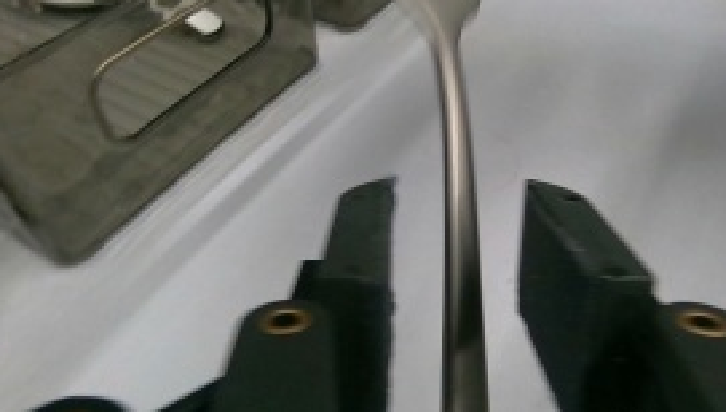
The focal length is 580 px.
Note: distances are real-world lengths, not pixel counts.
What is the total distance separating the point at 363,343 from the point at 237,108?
19.0cm

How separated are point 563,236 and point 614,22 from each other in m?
0.270

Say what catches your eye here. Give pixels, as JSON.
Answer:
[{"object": "handle", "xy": [454, 274]}]

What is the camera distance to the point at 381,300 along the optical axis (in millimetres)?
77

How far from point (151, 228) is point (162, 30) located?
73 mm

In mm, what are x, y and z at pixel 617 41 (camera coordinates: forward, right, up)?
(293, 134, 87)

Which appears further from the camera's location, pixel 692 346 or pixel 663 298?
pixel 663 298

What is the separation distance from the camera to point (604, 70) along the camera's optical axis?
0.913 ft

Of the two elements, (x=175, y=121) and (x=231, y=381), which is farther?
(x=175, y=121)

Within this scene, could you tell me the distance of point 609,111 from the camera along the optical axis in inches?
10.16

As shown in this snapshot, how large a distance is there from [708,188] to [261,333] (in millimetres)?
217

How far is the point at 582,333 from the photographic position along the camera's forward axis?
7.5 centimetres

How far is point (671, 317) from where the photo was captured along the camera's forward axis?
69 millimetres

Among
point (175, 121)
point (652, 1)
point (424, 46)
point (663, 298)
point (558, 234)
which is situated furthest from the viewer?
point (652, 1)

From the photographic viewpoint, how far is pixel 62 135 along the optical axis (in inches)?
7.31

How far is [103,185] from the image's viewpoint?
0.208m

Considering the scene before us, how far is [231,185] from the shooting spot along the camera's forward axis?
0.776ft

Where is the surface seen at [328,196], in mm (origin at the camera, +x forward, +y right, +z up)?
(231, -13, 4)
